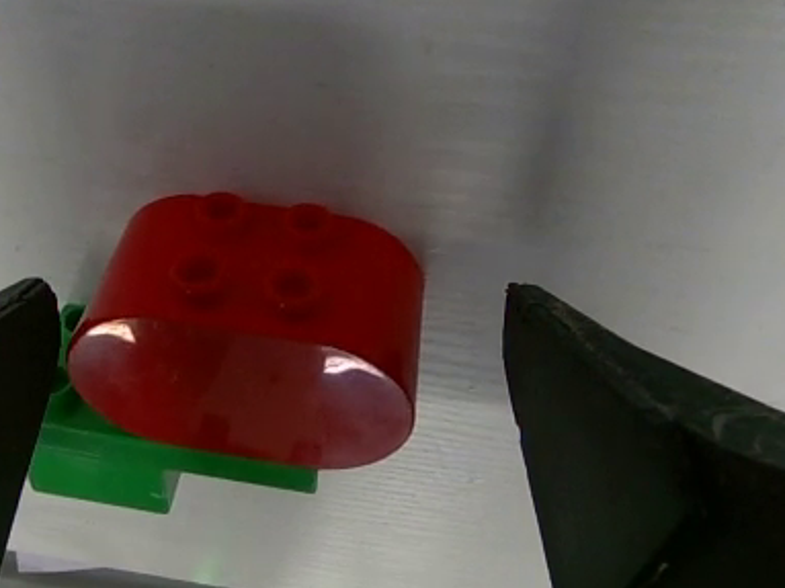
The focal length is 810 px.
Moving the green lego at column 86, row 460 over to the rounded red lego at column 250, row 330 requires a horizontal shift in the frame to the right.
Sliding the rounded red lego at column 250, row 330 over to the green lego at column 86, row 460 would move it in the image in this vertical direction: down.
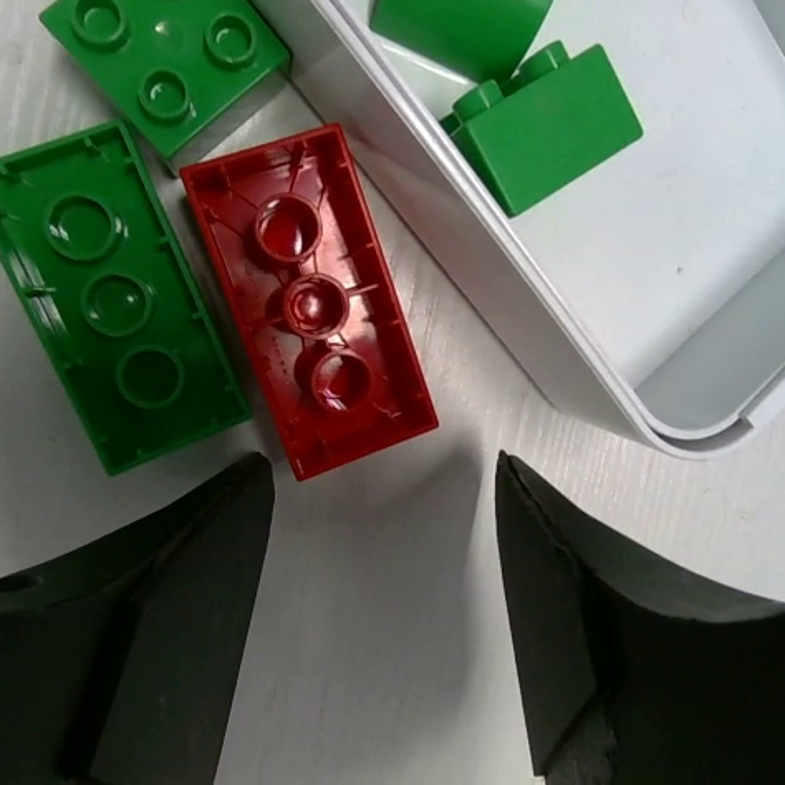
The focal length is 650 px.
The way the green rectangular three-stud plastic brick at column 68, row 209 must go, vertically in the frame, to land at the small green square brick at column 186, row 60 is up.
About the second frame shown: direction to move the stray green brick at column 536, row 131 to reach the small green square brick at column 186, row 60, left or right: left
